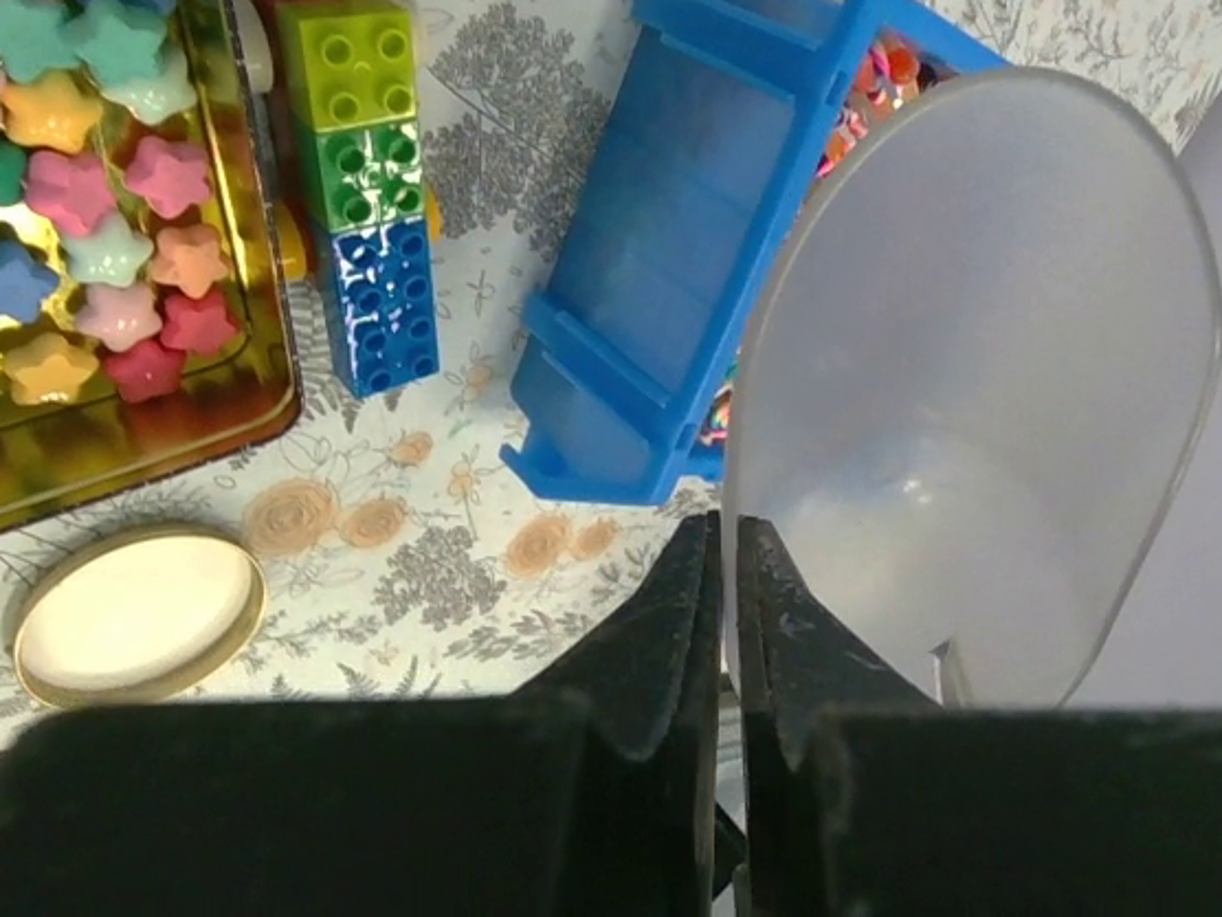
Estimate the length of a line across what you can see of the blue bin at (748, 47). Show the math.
Physical size: about 23.1 cm
Edge pixels: (515, 471), (836, 3)
Size in the image = sqrt((836 - 515)^2 + (471 - 3)^2) = 568 px
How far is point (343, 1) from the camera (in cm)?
26.9
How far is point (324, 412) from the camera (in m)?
0.38
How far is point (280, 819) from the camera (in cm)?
3.1
